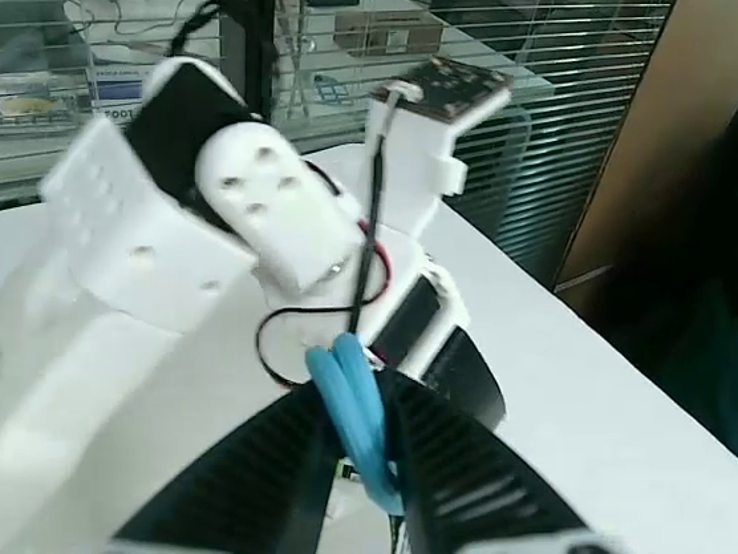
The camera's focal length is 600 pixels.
the spot at [513, 206] observed depth: 1.15 m
sensor-to-spot at [425, 0] distance: 0.79 m
larger camera distance the spot at [313, 141] or the spot at [655, 92]: the spot at [655, 92]
depth of the spot at [499, 161]: 1.06 m
depth order the spot at [441, 319] vs the spot at [568, 425] - farther: the spot at [568, 425]
3D distance between the spot at [568, 425] and the spot at [513, 206]: 0.69 m
